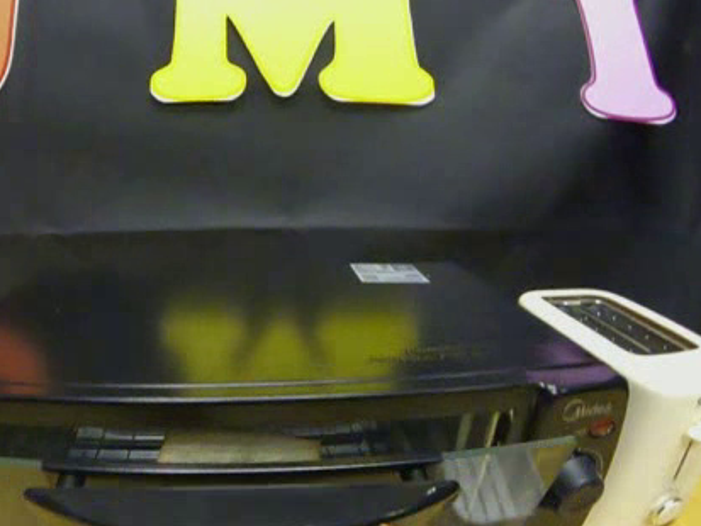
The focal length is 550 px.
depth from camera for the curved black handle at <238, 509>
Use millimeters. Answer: 141 millimeters
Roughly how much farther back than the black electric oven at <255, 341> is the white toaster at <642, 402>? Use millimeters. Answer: 53 millimeters
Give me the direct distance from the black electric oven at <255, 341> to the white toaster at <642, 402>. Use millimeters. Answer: 235 millimeters
